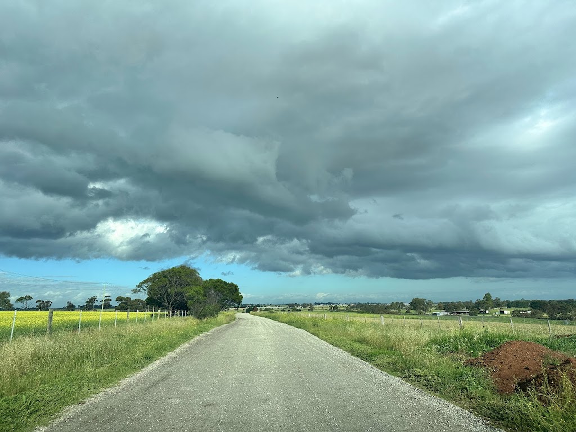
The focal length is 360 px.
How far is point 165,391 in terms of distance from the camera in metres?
8.47

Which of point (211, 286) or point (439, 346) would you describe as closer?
point (439, 346)

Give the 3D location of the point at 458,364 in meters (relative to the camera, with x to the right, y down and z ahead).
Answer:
(5.47, 4.76, 11.41)

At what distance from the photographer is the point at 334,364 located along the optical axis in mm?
12789

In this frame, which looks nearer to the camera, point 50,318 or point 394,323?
point 50,318

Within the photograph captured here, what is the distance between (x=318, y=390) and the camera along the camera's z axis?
873 centimetres

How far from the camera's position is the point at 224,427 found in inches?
234

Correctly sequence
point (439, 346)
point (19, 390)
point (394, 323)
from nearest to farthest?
point (19, 390) → point (439, 346) → point (394, 323)

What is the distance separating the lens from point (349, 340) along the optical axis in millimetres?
21094

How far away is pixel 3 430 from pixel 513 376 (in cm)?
1114

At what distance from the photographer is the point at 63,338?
14.6 metres

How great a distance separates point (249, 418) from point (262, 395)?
180cm

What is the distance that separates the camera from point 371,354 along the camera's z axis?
48.8ft

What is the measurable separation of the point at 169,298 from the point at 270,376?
7272 centimetres

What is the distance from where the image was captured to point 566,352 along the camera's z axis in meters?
14.8

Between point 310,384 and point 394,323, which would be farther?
point 394,323

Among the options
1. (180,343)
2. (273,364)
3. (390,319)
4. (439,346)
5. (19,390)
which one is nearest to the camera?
(19,390)

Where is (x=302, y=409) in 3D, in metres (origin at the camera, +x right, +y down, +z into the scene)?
(0.29, 3.83, 7.03)

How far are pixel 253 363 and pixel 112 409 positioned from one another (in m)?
6.42

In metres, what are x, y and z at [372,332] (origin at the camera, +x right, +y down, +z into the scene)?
(4.95, 6.83, 20.78)

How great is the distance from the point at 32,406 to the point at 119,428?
2.45 m

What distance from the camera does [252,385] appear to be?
9.22m

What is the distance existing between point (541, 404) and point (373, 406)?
3.23 metres
